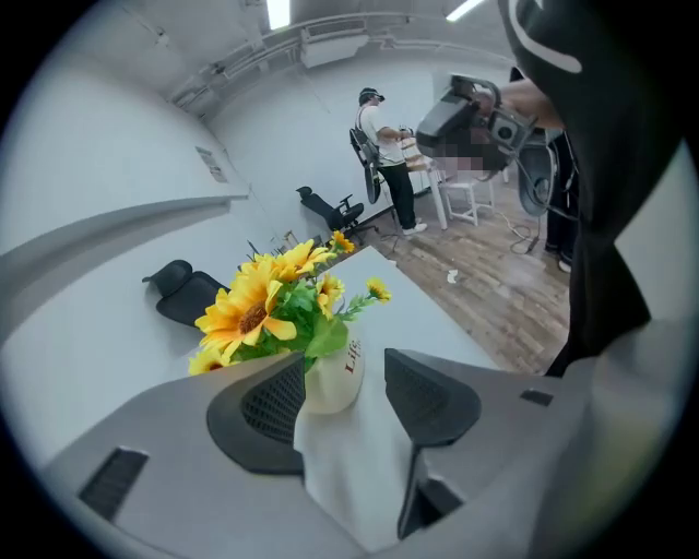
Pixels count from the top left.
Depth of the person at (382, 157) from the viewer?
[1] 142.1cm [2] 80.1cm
1

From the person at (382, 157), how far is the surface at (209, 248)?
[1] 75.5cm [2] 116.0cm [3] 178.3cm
3

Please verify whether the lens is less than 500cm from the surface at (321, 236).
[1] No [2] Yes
2

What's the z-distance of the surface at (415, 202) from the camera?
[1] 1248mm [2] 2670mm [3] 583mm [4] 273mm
2

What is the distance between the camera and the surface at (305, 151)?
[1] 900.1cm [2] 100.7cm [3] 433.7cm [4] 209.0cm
4

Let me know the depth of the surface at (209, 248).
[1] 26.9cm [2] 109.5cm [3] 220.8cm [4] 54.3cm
2

